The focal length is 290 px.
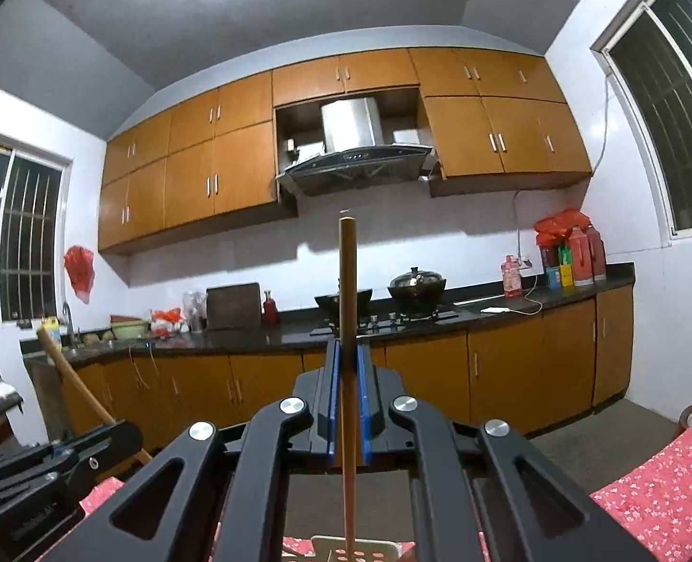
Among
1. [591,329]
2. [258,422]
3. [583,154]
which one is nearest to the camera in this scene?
[258,422]

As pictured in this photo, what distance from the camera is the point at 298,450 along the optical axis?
0.214 feet

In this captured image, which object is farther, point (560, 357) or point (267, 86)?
point (267, 86)

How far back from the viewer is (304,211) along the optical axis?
6.237ft

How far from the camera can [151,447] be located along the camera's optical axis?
137.3 cm

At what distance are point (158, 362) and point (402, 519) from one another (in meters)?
1.47

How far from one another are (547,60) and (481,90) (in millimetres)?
810

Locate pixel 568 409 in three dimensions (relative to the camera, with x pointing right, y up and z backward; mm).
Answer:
(1206, -713, -1154)

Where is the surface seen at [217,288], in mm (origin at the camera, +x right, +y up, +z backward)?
(-893, -57, -1909)

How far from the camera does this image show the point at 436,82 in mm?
1438

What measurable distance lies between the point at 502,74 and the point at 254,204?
181.2 cm

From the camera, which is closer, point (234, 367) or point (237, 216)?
point (234, 367)

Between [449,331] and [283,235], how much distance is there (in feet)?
4.01

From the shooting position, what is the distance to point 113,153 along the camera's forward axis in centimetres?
170.5

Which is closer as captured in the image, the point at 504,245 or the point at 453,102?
the point at 453,102

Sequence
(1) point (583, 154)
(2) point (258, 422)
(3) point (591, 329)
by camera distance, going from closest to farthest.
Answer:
(2) point (258, 422) → (3) point (591, 329) → (1) point (583, 154)

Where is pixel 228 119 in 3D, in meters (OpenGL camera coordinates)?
(-0.757, 1.028, -1.571)

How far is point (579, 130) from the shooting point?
132.2 cm

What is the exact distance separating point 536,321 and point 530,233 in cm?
82.8

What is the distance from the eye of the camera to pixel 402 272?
1816 millimetres

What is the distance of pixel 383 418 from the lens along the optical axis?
0.253ft

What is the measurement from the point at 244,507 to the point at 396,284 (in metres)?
1.50

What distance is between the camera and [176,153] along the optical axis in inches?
63.67
